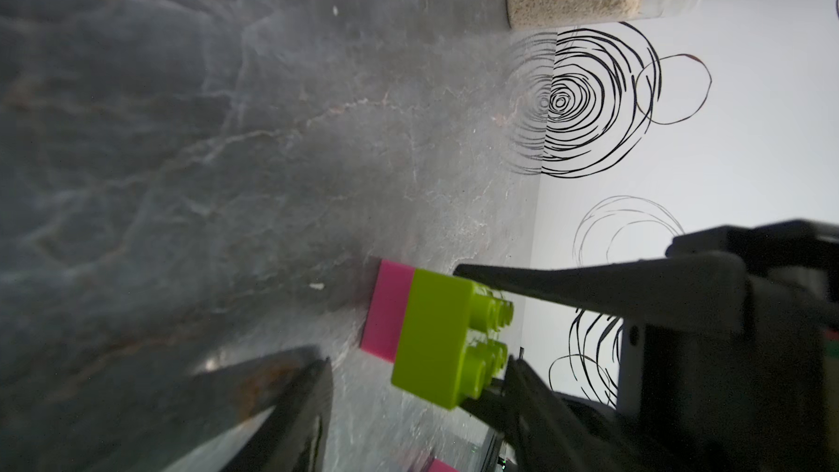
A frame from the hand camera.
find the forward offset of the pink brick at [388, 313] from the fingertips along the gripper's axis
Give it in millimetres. 21 millimetres
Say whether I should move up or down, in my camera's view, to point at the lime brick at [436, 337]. up
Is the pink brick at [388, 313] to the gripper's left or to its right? left
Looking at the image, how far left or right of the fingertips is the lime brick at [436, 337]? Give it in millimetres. right by 5 millimetres
